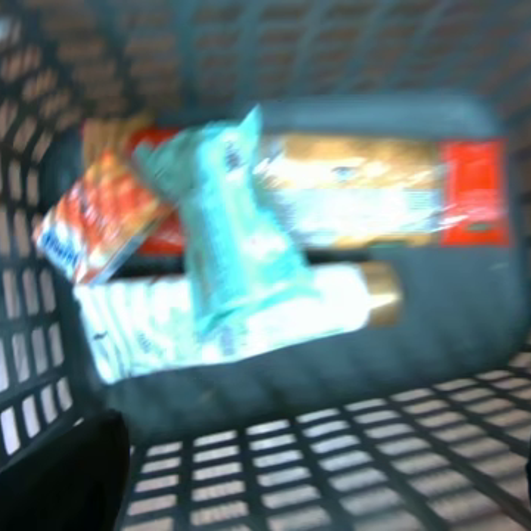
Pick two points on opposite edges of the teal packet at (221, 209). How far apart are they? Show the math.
Physical span ≈ 12.6 cm
Edge pixels: (195, 129), (254, 312)
Span in the image = √((254 − 195)² + (312 − 129)²) = 192 px
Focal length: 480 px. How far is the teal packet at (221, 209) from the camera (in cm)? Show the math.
Distance from the camera = focal length × physical span / span in the image = 480 × 12.6 / 192 = 31.5 cm
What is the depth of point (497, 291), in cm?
40.8
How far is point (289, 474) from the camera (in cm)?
27.1
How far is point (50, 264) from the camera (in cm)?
31.3
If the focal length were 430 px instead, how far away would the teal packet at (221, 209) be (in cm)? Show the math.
Distance from the camera = focal length × physical span / span in the image = 430 × 12.6 / 192 = 28.2 cm
